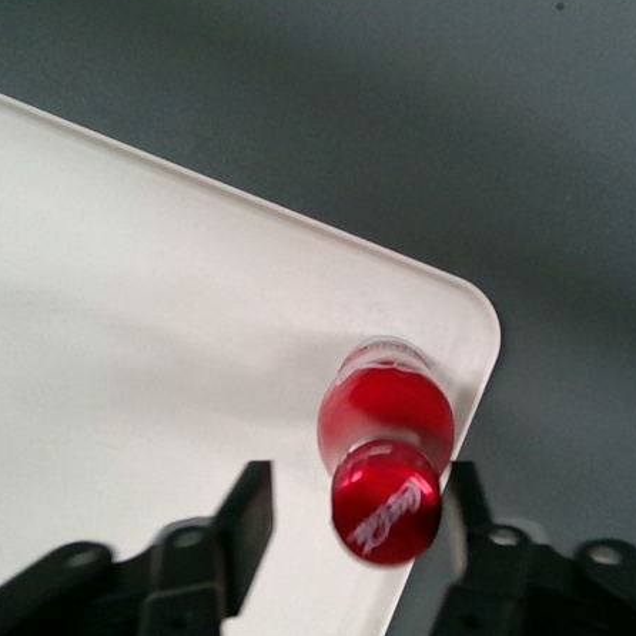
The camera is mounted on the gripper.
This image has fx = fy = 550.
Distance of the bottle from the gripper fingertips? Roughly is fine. 22 millimeters
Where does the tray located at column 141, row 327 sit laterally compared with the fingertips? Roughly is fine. Left: 129 millimeters
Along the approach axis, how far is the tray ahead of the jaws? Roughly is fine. 156 millimeters
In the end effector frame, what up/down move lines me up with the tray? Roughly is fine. Up: 18 millimeters
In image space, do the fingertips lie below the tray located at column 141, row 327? Yes
